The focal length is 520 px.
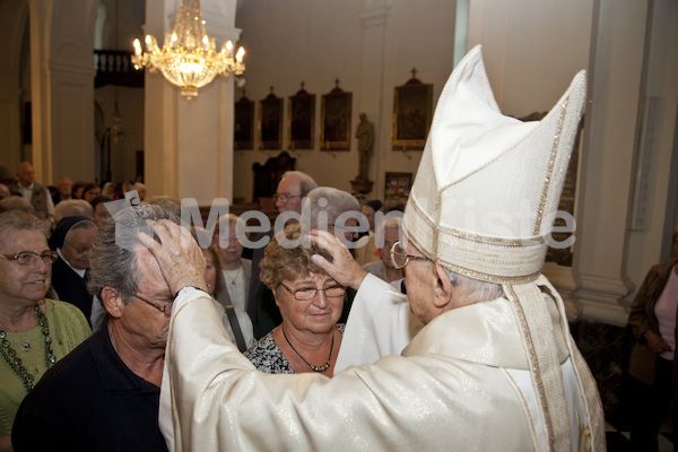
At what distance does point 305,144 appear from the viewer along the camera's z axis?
13.2 m

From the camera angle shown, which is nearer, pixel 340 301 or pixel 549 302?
pixel 549 302

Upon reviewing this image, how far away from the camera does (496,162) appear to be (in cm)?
127

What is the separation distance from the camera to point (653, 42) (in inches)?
178

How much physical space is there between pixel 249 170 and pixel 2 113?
8487 mm

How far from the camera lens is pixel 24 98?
55.3 ft

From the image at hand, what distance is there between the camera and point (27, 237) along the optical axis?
7.79 ft

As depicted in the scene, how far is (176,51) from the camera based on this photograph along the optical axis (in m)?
6.26

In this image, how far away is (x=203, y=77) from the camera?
6590 millimetres

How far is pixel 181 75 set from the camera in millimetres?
6418

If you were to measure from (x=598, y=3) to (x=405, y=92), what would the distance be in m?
6.80

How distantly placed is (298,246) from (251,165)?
41.7 feet

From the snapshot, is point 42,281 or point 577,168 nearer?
point 42,281

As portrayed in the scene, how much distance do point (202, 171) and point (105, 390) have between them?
610cm

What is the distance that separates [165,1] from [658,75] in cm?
579

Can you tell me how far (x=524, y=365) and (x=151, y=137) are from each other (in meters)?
7.15

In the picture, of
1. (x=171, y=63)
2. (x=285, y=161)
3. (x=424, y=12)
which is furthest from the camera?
(x=285, y=161)

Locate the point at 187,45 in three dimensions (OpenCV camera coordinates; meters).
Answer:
(-1.82, -2.16, 6.22)

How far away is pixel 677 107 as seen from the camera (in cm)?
450

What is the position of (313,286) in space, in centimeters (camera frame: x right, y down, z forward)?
(-11, 26, 221)

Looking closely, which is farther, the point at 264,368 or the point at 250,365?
the point at 264,368

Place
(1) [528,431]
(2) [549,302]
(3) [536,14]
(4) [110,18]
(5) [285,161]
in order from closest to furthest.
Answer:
(1) [528,431], (2) [549,302], (3) [536,14], (5) [285,161], (4) [110,18]

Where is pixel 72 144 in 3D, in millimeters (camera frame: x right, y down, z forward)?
(-5899, -1816, 11484)
